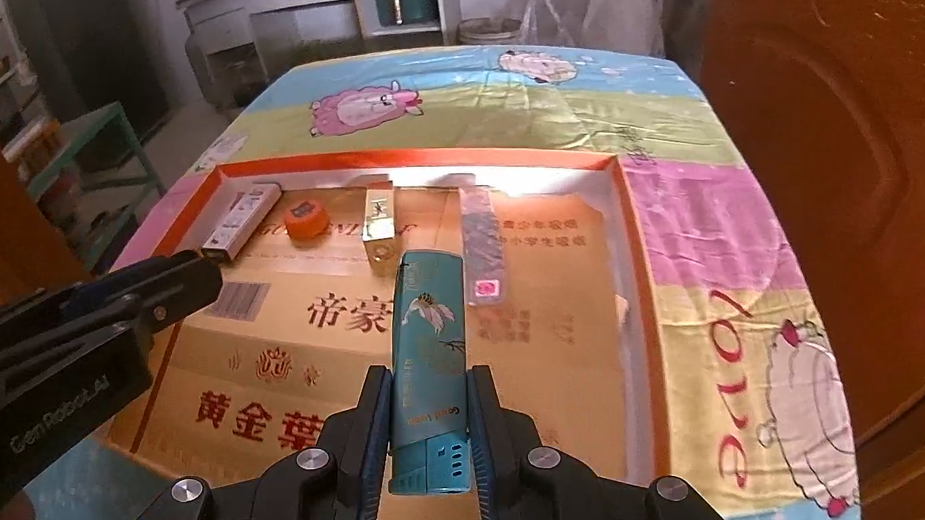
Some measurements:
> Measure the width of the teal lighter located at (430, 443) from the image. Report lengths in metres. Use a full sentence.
The teal lighter located at (430, 443) has a width of 0.021 m.
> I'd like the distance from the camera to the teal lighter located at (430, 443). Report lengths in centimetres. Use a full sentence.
The teal lighter located at (430, 443) sits 10.9 cm from the camera.
